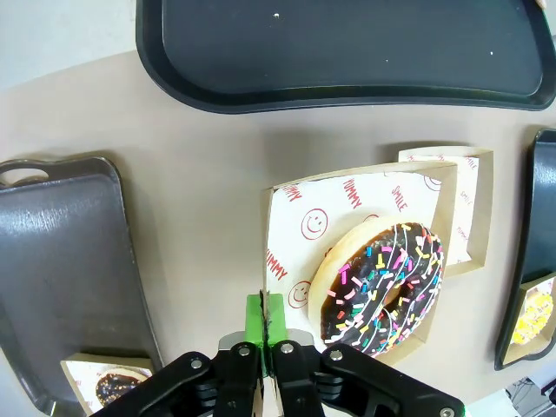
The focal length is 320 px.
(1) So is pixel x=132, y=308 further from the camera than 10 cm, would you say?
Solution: Yes.
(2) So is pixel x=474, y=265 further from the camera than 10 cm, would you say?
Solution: Yes.
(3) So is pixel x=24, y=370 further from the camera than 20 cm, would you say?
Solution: Yes.
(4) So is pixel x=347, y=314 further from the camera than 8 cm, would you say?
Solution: Yes.
